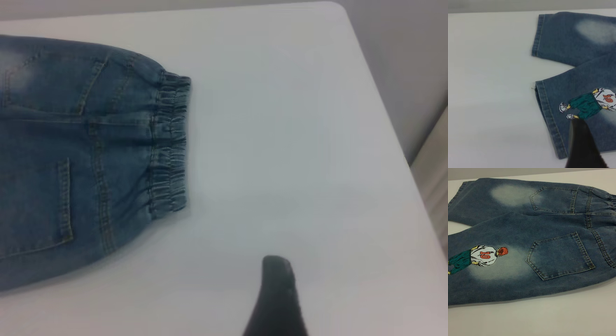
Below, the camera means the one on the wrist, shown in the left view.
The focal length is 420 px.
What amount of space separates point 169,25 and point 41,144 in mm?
286

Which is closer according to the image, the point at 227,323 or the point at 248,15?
the point at 227,323

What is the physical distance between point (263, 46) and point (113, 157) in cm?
28.8

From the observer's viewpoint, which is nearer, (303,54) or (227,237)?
(227,237)

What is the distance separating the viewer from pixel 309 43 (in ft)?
2.104

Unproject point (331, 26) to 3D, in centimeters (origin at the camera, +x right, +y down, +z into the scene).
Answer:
(17.1, -22.8, 66.5)

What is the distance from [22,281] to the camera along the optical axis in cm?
43.3

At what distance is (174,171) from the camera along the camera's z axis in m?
0.504

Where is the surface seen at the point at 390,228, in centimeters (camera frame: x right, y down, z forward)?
(18.5, 6.1, 46.7)

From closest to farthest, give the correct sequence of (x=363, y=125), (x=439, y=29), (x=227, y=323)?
1. (x=227, y=323)
2. (x=363, y=125)
3. (x=439, y=29)

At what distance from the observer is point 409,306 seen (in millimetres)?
420

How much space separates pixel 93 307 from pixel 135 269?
53 mm

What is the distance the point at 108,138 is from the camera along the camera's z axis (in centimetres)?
52.7

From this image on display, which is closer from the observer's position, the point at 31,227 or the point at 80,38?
the point at 31,227

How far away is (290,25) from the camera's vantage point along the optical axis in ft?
2.189

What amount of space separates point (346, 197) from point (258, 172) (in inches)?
4.14

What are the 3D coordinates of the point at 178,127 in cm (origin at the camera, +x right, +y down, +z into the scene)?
(-5.4, -5.8, 54.5)

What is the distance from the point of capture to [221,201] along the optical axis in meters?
0.487

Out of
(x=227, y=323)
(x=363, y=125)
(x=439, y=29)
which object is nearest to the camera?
(x=227, y=323)

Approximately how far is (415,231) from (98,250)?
0.338m

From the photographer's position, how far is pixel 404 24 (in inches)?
29.07

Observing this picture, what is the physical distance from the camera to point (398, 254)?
1.478ft

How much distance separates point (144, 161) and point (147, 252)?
0.374 feet
